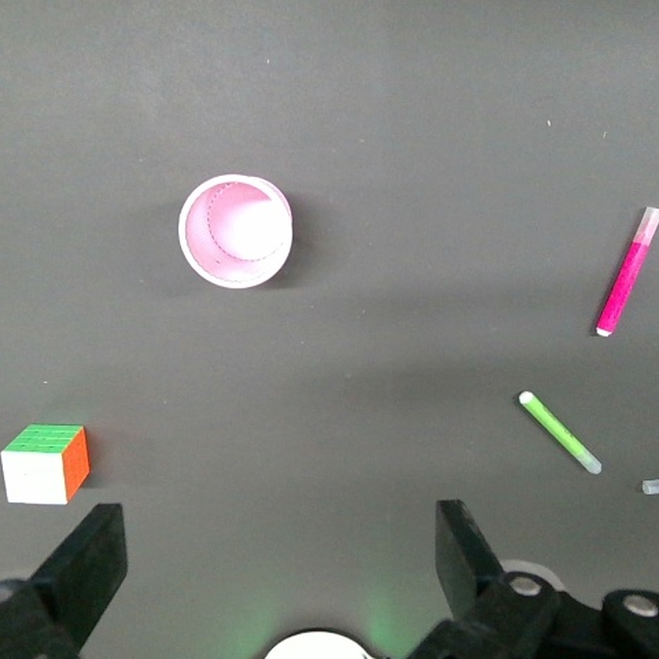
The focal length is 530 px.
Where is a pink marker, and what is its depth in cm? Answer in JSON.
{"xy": [636, 254], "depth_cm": 52.0}
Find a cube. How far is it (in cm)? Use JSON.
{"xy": [44, 463], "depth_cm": 53.2}
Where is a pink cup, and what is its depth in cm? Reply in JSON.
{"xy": [236, 223], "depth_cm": 51.8}
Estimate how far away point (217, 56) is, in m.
0.473
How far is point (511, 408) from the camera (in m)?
0.581
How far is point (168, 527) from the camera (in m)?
0.628
